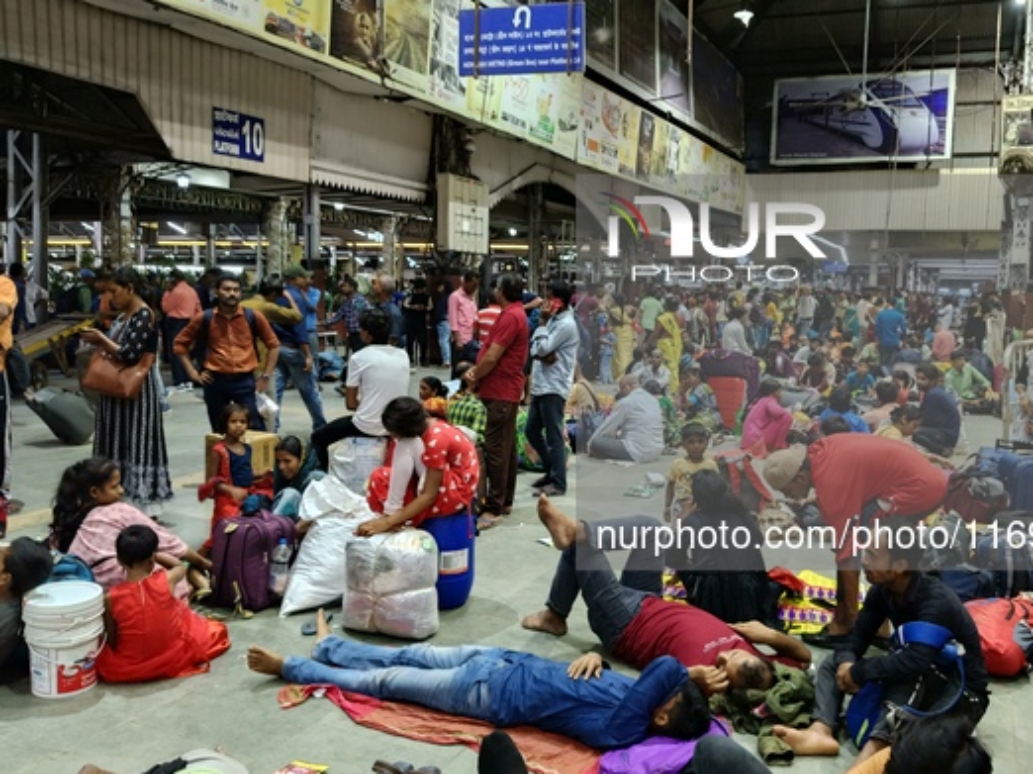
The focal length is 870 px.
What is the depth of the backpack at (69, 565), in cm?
348.2
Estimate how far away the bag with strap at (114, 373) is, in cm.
473.0
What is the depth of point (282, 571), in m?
4.148
